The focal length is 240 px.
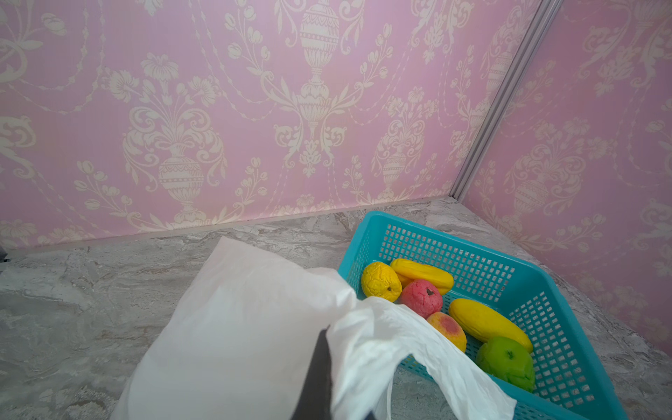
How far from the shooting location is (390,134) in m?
0.675

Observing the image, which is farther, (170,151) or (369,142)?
(369,142)

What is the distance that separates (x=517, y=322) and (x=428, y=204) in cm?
43.0

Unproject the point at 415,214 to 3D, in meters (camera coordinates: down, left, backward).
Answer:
(0.024, -0.267, -0.763)

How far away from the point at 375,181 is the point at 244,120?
41.3 centimetres

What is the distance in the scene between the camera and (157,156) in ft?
1.547

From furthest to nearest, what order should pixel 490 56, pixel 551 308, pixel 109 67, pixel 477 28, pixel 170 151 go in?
pixel 490 56 > pixel 477 28 > pixel 170 151 > pixel 551 308 > pixel 109 67

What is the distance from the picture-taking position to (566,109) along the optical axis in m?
0.626

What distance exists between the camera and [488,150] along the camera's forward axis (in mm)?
822

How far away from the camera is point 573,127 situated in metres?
0.617

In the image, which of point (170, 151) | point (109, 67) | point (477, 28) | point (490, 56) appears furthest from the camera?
point (490, 56)

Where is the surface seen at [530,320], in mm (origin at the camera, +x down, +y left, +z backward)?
(198, -365, -436)

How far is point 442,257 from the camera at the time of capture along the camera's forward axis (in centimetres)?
51.5

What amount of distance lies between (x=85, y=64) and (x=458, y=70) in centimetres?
79.7

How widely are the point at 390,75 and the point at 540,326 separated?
571 mm

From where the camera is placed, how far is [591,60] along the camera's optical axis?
0.575 meters

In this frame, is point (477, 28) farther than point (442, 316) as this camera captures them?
Yes

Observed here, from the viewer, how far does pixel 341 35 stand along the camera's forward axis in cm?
49.0

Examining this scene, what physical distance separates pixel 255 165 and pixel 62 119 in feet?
1.041

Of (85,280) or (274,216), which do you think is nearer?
(85,280)

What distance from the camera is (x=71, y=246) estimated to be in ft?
1.507

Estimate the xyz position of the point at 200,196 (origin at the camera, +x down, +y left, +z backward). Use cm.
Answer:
(-2.2, 30.9, -54.6)

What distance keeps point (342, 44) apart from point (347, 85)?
0.078 metres
